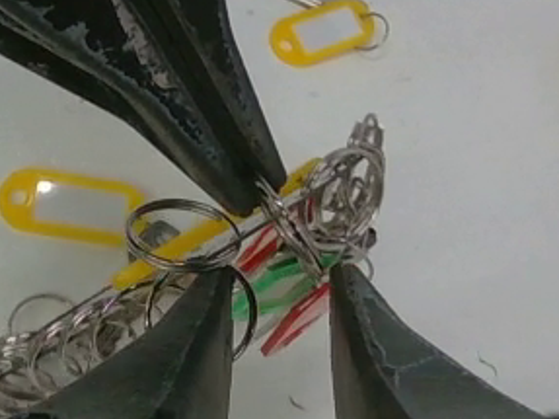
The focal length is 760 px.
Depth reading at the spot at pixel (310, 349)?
10.4 in
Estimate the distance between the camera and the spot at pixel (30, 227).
9.7 in
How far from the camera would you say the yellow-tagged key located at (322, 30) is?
12.3 in
